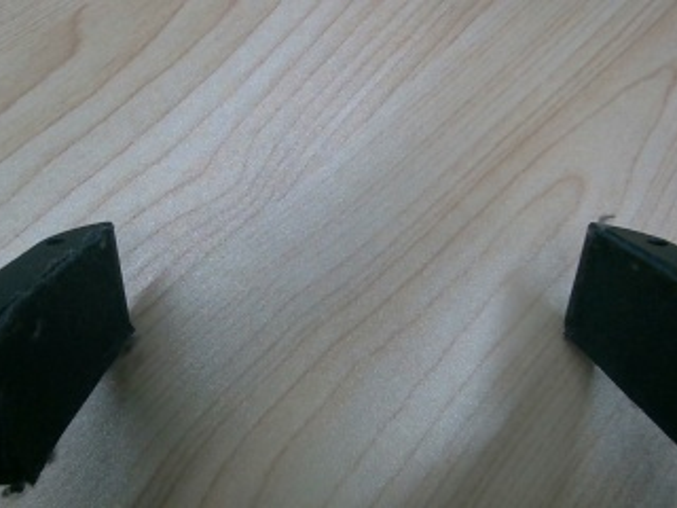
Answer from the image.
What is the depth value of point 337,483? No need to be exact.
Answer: Approx. 9 cm.
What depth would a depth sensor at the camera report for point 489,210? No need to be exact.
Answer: Approx. 11 cm.
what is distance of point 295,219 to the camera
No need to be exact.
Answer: Approx. 11 cm.
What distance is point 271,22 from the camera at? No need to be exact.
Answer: Approx. 13 cm.
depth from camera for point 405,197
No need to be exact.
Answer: Approx. 11 cm.
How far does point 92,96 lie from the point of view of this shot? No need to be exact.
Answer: Approx. 12 cm.
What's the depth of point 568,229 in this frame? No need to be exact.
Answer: Approx. 11 cm.
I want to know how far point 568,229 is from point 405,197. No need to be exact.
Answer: Approx. 4 cm.
